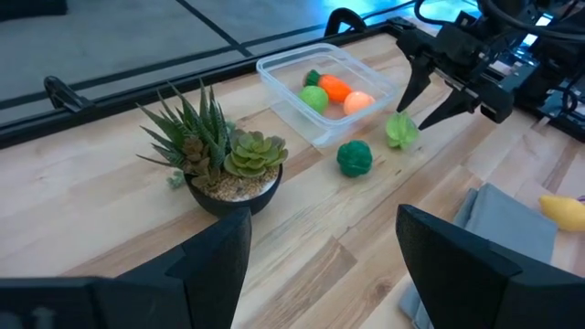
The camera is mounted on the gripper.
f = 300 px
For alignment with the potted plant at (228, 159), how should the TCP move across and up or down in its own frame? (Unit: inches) 3.0 in to the left; 1.5 in down
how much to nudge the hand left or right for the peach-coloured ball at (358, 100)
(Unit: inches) 3.4 in to the right
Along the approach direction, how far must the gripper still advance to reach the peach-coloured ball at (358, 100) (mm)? ~365 mm
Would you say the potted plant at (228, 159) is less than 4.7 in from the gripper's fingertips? No
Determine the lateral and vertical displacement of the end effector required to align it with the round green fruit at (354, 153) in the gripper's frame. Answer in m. 0.065 m to the right; 0.059 m down
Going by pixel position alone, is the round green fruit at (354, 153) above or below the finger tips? Above
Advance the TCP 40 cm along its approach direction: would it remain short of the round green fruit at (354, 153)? No
